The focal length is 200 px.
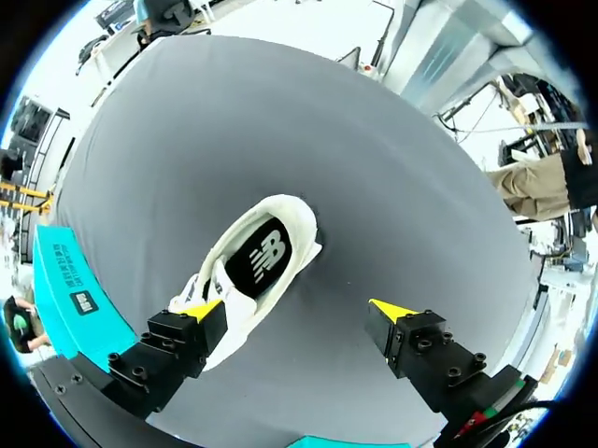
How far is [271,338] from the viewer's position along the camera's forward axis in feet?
0.807

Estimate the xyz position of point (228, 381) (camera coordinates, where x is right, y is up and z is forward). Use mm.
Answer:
(-114, -252, 239)

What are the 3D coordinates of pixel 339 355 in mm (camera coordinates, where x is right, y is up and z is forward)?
(62, -188, 245)

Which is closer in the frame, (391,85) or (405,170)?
(405,170)

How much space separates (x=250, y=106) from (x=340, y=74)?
18.0cm

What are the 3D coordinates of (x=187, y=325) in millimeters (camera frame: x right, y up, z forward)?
(-45, -39, 64)

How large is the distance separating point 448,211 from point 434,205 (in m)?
0.037

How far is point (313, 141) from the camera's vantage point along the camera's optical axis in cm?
26.6

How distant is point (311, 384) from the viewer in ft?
0.789

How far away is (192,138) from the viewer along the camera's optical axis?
0.873 feet

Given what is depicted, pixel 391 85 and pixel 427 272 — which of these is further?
pixel 391 85

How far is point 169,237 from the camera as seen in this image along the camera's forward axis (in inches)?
10.01

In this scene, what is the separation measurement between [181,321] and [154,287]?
264 mm

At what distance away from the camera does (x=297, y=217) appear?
0.175 metres

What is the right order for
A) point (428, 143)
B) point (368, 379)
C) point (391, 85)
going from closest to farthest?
point (368, 379) < point (428, 143) < point (391, 85)

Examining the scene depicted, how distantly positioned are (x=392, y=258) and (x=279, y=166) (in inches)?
8.06

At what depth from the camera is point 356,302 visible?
0.251m

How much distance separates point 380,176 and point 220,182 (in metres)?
0.230

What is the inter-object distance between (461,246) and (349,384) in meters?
0.301

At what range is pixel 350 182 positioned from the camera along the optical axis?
26.2 cm

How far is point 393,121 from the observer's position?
271 mm

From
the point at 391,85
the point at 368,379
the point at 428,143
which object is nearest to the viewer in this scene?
the point at 368,379
